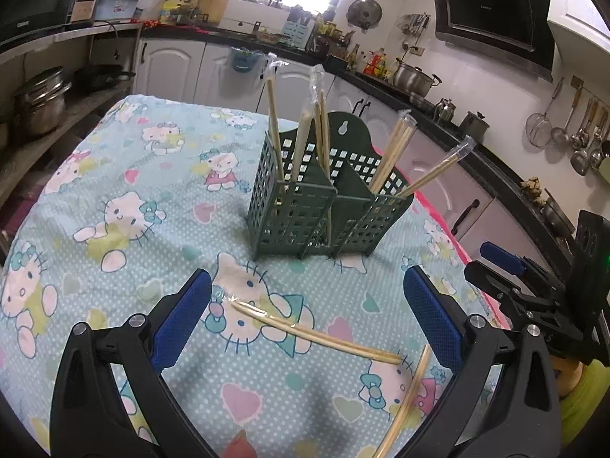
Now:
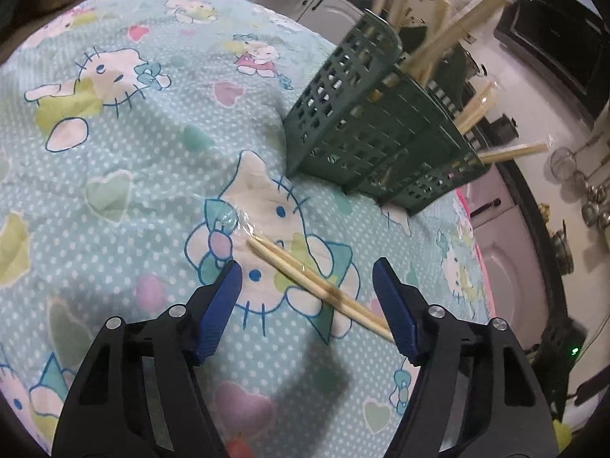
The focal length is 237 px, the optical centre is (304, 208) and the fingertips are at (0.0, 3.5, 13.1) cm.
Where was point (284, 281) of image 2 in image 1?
[258, 323]
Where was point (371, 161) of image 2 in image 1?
[304, 234]
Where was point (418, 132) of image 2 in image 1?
[324, 206]
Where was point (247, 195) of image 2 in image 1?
[227, 278]
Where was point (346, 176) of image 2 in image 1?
[294, 248]
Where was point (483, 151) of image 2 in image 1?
[404, 186]
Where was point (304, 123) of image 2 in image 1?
[254, 223]
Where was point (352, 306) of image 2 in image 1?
[309, 333]
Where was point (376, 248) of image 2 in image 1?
[328, 291]
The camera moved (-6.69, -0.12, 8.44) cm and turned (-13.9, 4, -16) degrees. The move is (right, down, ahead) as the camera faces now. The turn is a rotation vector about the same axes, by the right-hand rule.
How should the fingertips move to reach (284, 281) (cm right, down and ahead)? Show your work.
Same point in image 1: (258, 323)
Lens distortion: too large to triangulate
Depth ≈ 12.7 cm
Right of the camera = (x - centre x) × depth / focal length = (284 - 304) × 12.7 / 237 = -1.1 cm
Down from the camera = (y - centre y) × depth / focal length = (281 - 208) × 12.7 / 237 = 3.9 cm
Offset = (right, down, depth) - fingertips = (-1.1, 3.9, 12.7) - (0.0, 3.5, 13.1) = (-1.1, 0.4, -0.4) cm
Between the fingers? yes
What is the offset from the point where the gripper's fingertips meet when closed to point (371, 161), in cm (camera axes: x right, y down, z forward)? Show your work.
Same point in image 1: (304, 234)
Lens distortion: small
Corrected for the turn = (304, 234) rotated by (13.9, -4, 16) degrees = (288, 174)
Disparity in x = 288 - 371 = -83 px
Pixels from centre = 288 - 304 = -16 px
Depth = (focal length × move right - pixels from centre × move ahead) / disparity = (237 × (-6.69) - (-16) × 8.44) / (-83) = (-1585.53 - (-135.04)) / (-83) = -1450.49 / (-83) = 17.5 cm
Right of the camera ≈ 5.2 cm
Down from the camera ≈ -3.6 cm
Offset = (right, down, depth) - fingertips = (5.2, -3.6, 17.5) - (0.0, 3.5, 13.1) = (5.2, -7.1, 4.4) cm
Between the fingers? no
